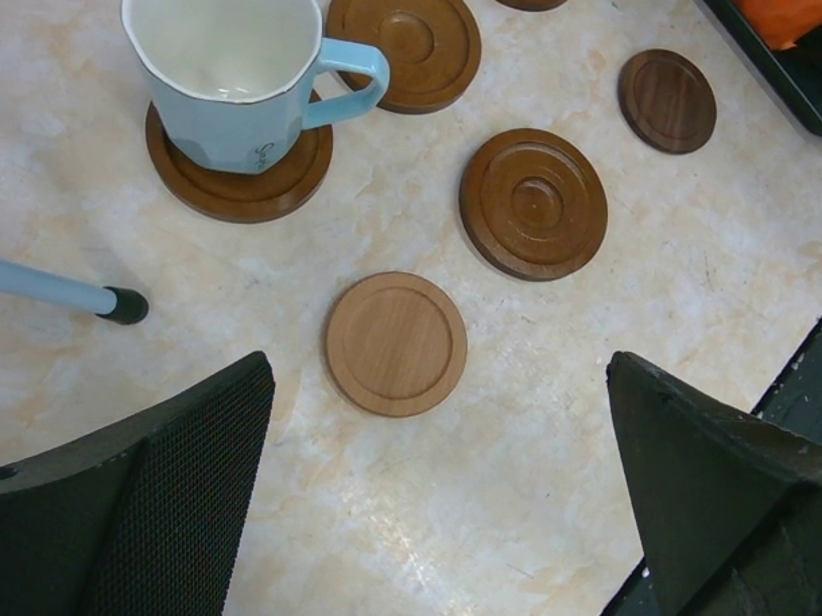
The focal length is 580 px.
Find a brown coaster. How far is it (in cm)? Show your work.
Location: (535, 204)
Edge pixels: (479, 151), (588, 261)
Span in pixels = √((588 − 479)² + (261 − 151)²) = 155 px
Real span ≈ 10.8 cm
Depth = focal length × real span ÷ span in pixels = 580 × 10.8 ÷ 155 = 40.4 cm
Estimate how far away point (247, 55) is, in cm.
32.2
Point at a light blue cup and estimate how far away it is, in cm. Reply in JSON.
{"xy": [221, 23], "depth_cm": 30.1}
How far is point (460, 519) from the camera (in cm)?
35.6
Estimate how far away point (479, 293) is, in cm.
39.0
